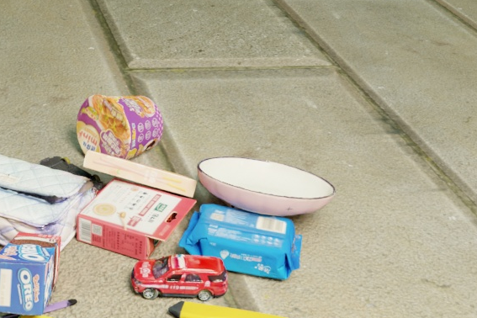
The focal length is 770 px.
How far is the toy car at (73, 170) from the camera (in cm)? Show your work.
Opposite edges: (42, 158), (103, 185)
Actual size ≈ 9.6 cm
Size in the image = √((103 − 42)² + (185 − 158)²) = 67 px
Distance from the camera = focal length × actual size / size in the image = 770 × 9.6 / 67 = 110.3 cm
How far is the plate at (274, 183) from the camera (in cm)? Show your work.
Opposite edges: (197, 173), (333, 195)
Actual size ≈ 19.1 cm
Size in the image = √((333 − 197)² + (195 − 173)²) = 138 px
Distance from the camera = focal length × actual size / size in the image = 770 × 19.1 / 138 = 106.6 cm
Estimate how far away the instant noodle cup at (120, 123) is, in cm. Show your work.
Opposite edges: (76, 126), (163, 126)
Actual size ≈ 13.4 cm
Size in the image = 163 − 76 = 87 px
Distance from the camera = focal length × actual size / size in the image = 770 × 13.4 / 87 = 118.6 cm
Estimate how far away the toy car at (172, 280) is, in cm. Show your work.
Opposite edges: (130, 275), (227, 278)
Actual size ≈ 11.9 cm
Size in the image = √((227 − 130)² + (278 − 275)²) = 97 px
Distance from the camera = focal length × actual size / size in the image = 770 × 11.9 / 97 = 94.5 cm
